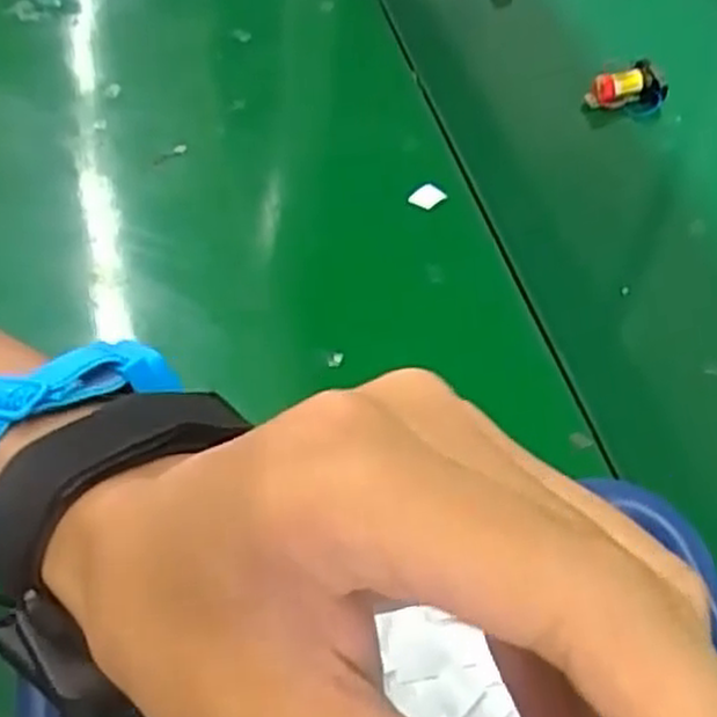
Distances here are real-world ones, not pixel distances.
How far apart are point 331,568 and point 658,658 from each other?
0.04 m

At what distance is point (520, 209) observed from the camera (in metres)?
1.02

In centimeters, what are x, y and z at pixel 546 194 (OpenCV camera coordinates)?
(21.6, -18.7, 100.1)

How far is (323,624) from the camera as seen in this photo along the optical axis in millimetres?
134

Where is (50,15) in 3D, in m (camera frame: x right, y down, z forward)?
(-0.204, -0.227, 0.594)

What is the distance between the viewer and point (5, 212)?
0.50 meters

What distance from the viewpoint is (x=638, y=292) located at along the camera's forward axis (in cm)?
102.8

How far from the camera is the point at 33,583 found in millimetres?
185

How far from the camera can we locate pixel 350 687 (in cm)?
13.3

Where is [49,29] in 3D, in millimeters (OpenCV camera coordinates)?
(-201, -214, 584)

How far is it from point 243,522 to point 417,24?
0.82 m

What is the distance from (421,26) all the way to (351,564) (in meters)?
0.83

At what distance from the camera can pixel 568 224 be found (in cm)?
101.8

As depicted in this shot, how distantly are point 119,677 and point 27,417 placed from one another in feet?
0.26

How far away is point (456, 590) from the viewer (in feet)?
0.35

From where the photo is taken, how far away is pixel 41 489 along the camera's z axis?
0.606ft
